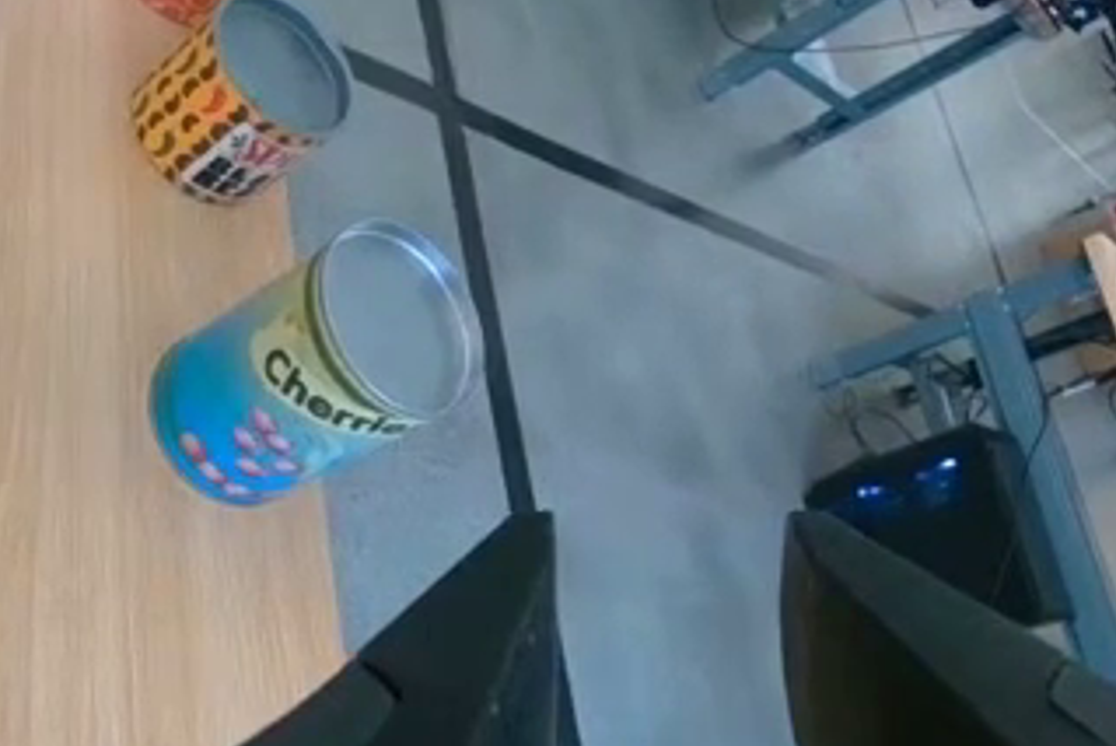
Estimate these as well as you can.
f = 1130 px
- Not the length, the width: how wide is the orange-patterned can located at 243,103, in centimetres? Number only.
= 5.6
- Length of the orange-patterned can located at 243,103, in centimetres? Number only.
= 8.2
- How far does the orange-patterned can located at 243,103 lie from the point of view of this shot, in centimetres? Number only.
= 40.2
